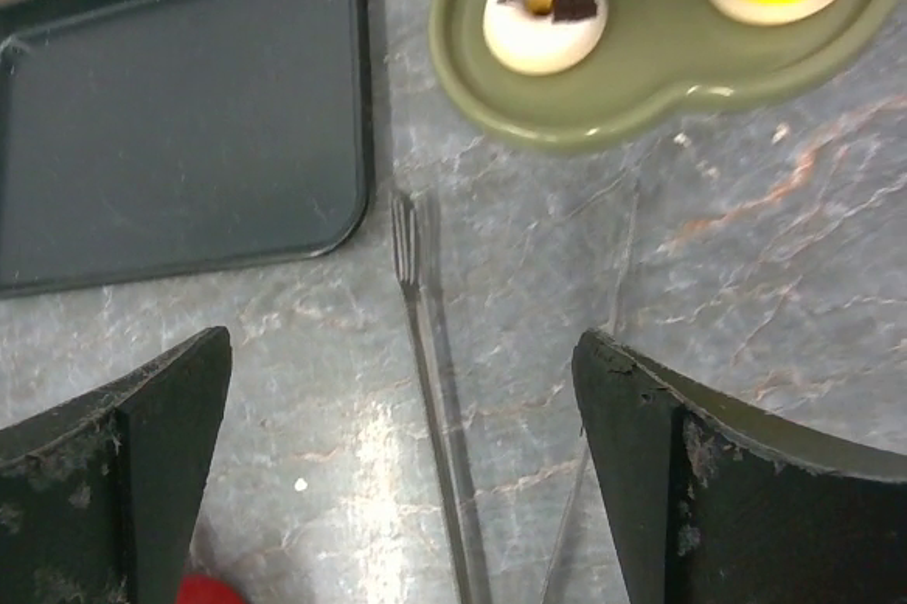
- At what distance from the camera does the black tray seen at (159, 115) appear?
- Roughly 43.7 centimetres
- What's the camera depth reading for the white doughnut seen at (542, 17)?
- Roughly 33.2 centimetres
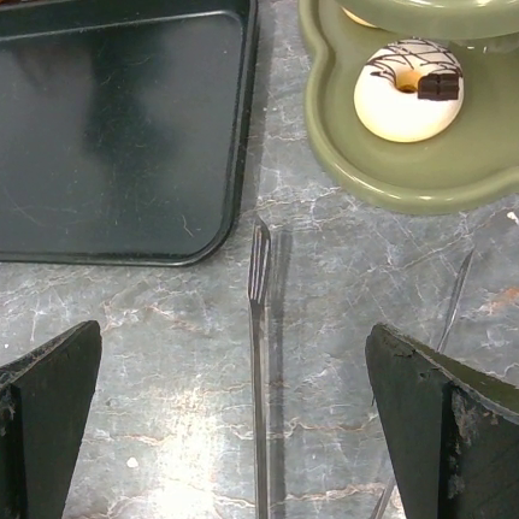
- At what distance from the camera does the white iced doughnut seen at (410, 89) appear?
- Roughly 30.2 centimetres
